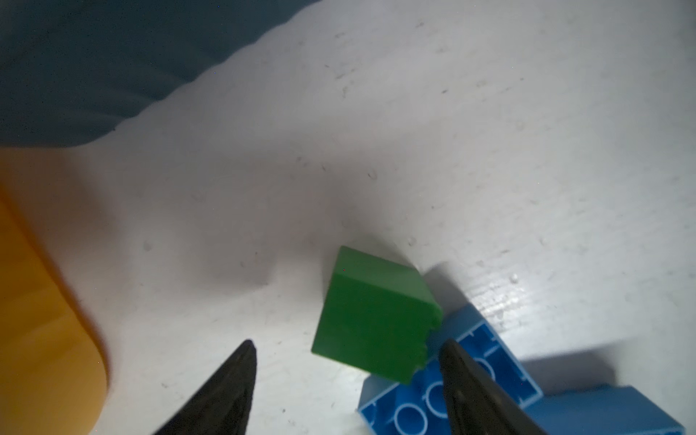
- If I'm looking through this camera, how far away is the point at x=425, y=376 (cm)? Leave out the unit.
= 10.4
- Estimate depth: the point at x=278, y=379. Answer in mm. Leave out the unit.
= 130
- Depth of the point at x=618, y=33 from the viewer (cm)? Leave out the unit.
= 9.5
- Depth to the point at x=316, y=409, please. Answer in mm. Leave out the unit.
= 131
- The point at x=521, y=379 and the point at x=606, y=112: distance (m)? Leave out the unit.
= 0.105
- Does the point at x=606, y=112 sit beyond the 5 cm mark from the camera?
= yes
